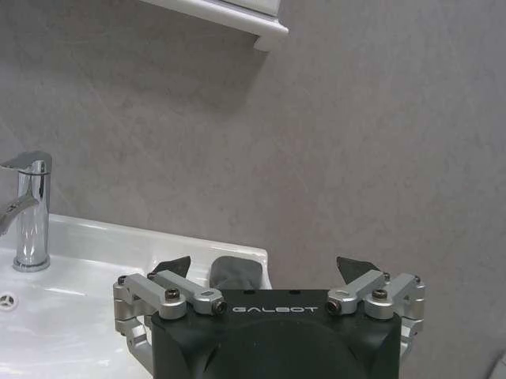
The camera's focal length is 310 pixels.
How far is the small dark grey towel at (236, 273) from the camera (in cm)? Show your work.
Physical size ≈ 8.7 cm
Opposite edges: (210, 273), (261, 273)
Size in the image = 261 - 210 = 51 px
Distance from the camera = focal length · physical size / size in the image = 310 · 8.7 / 51 = 52.9 cm
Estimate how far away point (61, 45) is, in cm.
48.4
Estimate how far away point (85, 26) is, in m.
0.48
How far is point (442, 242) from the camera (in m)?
0.66
